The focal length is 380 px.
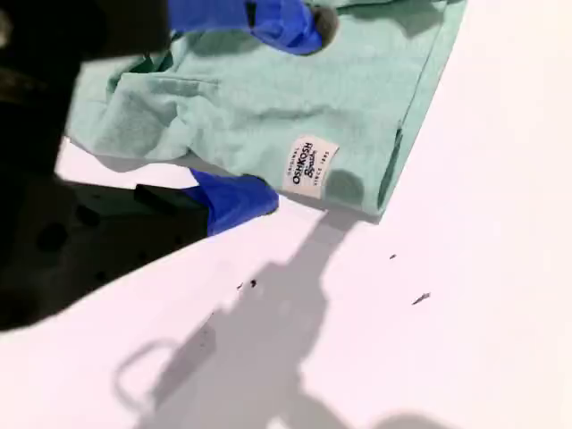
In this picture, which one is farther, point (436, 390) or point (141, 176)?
point (141, 176)

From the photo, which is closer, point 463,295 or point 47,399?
point 463,295

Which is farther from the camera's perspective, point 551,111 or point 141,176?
point 141,176

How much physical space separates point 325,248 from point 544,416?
9.3 cm

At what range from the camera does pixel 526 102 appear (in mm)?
150

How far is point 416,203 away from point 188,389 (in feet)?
0.426

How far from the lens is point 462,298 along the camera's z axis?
0.461 feet

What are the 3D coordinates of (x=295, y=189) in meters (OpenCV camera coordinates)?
(-0.005, -0.008, 0.162)

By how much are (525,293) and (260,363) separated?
0.343 feet

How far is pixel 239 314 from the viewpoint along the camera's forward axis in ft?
0.553

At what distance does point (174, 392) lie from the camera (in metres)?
0.170

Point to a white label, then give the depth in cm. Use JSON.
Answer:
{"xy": [309, 166], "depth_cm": 15.9}

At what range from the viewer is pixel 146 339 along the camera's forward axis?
18.2 centimetres

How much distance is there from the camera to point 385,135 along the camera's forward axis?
0.506 feet

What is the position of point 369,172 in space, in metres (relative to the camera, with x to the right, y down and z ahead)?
(0.025, -0.015, 0.152)

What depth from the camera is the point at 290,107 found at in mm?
173

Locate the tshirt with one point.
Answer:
(268,98)

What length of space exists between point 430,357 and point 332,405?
4.2cm

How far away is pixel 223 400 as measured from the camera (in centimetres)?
16.2
